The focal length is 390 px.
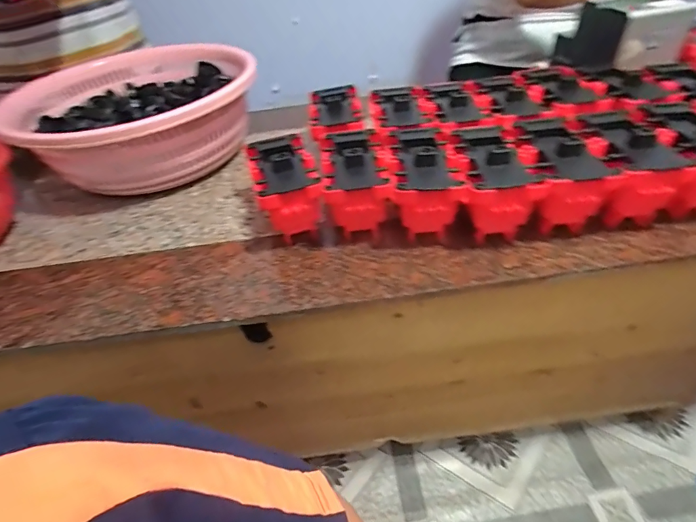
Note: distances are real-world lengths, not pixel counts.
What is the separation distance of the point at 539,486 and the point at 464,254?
0.668m

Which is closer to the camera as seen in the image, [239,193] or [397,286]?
[397,286]

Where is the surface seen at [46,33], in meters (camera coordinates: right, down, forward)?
(-0.555, -0.419, 0.716)

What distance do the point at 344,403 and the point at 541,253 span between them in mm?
436

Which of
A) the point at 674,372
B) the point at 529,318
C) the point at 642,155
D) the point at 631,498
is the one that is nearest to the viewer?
the point at 642,155

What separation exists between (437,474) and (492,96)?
2.572 feet

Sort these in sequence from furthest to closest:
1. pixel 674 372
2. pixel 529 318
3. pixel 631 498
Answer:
pixel 631 498 > pixel 674 372 > pixel 529 318

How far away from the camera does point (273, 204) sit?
0.444 meters

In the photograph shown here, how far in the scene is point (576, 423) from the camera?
2.957 feet

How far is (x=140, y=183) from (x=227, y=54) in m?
0.342

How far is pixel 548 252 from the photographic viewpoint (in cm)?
45.4

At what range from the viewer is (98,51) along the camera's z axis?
821mm

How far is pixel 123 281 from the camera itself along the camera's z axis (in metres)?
0.483

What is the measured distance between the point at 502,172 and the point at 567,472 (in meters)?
0.754

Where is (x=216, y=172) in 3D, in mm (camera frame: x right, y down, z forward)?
(-223, -150, 659)

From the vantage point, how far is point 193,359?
1.890 feet

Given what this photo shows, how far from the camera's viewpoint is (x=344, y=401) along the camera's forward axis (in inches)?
27.63

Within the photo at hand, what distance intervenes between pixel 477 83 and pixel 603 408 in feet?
2.378

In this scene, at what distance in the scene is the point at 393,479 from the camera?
87.5cm

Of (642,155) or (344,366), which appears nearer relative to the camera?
(642,155)

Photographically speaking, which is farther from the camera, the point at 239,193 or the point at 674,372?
the point at 674,372

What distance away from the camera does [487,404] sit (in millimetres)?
775

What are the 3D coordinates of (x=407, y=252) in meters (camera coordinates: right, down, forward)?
(0.073, -0.011, 0.479)
